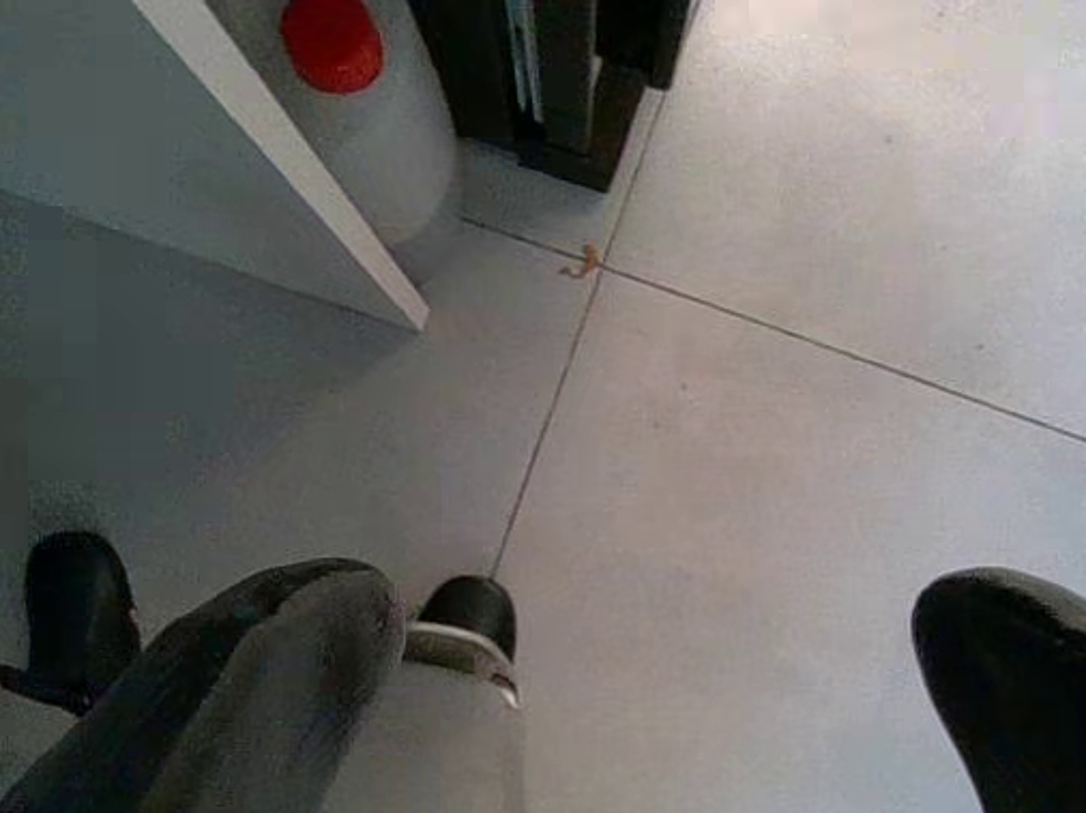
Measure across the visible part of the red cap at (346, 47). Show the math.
Physical size ≈ 3.9 cm
Endpoints: (288, 47), (383, 47)
Size in pixels = 383 − 288 = 95 px
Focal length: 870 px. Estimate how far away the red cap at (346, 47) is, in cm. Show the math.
Distance = focal length × physical size / size in pixels = 870 × 3.9 / 95 = 35.7 cm
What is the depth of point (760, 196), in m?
0.612
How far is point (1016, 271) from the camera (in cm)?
61.2
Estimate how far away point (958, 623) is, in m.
0.097
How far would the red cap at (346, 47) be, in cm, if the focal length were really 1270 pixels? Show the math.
Distance = focal length × physical size / size in pixels = 1270 × 3.9 / 95 = 52.1 cm
